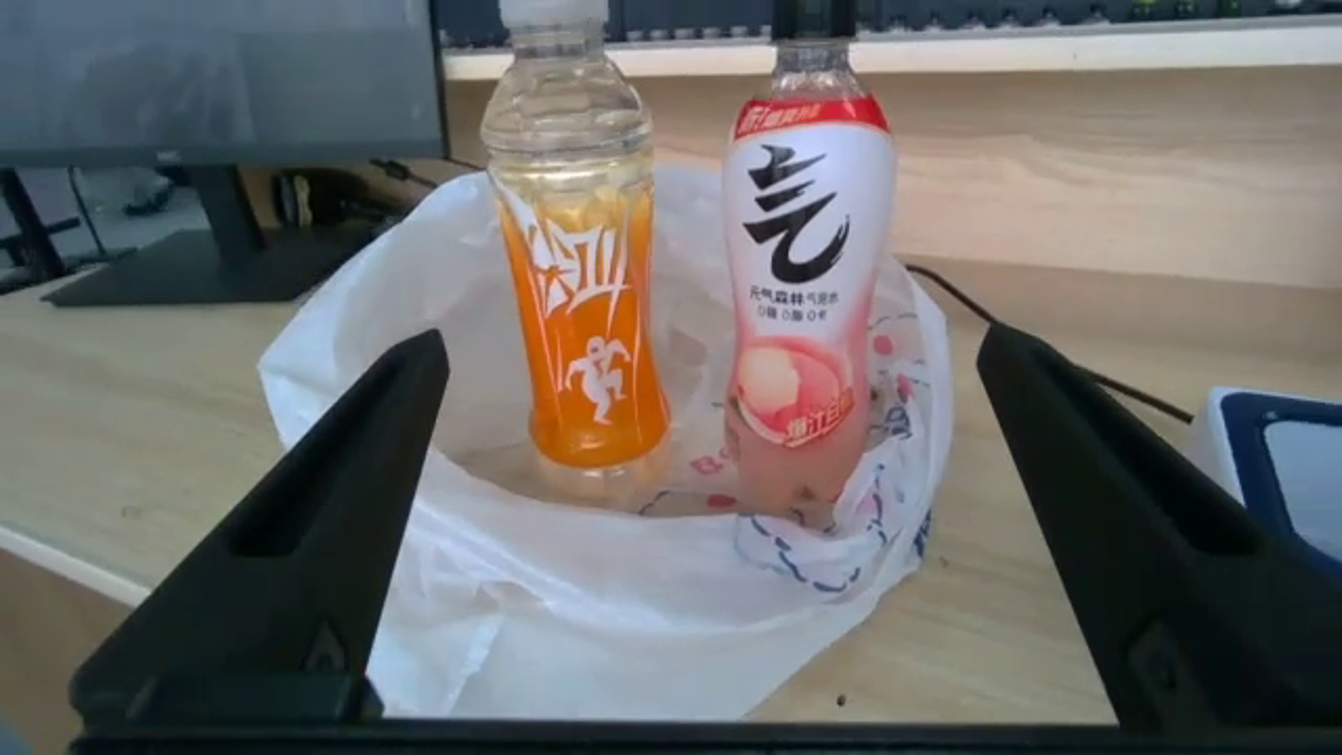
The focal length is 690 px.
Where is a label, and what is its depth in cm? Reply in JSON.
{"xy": [579, 240], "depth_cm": 27.0}
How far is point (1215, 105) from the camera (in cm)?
46.7
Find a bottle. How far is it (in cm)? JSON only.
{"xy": [808, 166], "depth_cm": 23.6}
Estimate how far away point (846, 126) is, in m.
0.235
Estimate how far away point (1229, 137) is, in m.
0.473
